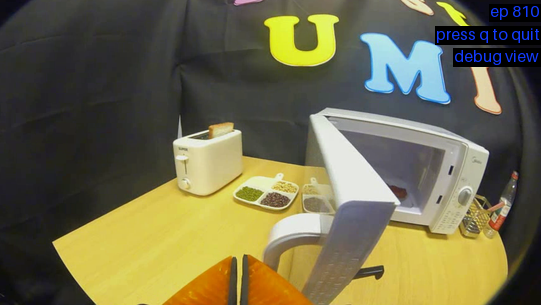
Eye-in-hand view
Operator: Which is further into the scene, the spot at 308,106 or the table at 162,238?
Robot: spot at 308,106
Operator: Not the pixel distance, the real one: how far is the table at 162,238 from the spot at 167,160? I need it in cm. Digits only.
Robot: 65.9
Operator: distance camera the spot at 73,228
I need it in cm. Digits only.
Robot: 46.9
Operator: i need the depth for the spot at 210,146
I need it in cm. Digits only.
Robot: 48.8
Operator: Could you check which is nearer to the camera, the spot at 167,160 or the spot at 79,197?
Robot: spot at 79,197
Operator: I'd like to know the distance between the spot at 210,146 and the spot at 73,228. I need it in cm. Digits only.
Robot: 70.1
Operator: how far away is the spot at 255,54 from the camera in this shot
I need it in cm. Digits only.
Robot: 80.3
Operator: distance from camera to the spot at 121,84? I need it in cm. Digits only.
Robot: 63.0
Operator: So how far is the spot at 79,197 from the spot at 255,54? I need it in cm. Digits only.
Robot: 98.2
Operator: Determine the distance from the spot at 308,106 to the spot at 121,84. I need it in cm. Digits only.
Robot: 76.0
